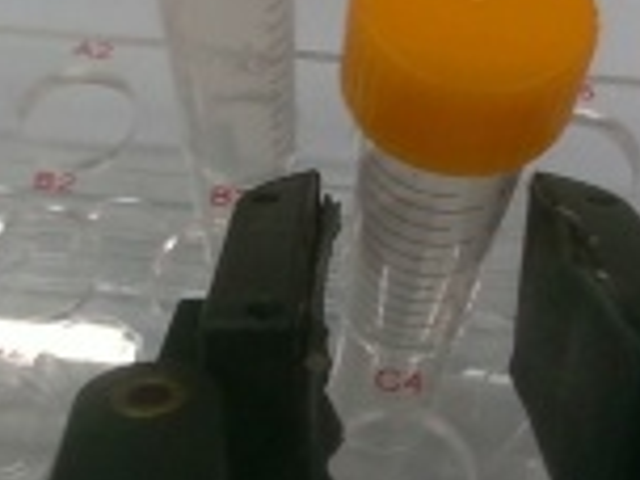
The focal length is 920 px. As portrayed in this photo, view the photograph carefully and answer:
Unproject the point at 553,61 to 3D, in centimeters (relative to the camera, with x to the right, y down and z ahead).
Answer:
(1.8, -1.4, 7.1)

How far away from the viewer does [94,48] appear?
137 millimetres

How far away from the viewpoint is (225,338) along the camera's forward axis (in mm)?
71

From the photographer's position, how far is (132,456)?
0.203 feet

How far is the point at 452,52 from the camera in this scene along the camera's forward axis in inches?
2.82

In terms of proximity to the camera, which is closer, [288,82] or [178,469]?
[178,469]

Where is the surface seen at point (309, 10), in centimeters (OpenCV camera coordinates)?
(-0.3, -6.0, 23.8)

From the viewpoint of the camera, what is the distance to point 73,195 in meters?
0.125

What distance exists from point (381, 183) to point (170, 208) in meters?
0.058

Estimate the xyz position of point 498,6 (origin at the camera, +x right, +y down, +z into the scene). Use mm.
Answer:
(15, -19, 73)

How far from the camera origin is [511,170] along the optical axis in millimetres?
68

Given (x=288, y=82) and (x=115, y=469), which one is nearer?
(x=115, y=469)

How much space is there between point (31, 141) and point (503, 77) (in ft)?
0.264

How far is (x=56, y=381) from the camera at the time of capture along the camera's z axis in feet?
0.369

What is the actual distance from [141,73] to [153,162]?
0.016 m

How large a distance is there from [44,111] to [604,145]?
81 mm

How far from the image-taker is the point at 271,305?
0.241 ft

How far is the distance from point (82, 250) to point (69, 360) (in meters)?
0.015

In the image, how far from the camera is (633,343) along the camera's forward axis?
0.233ft
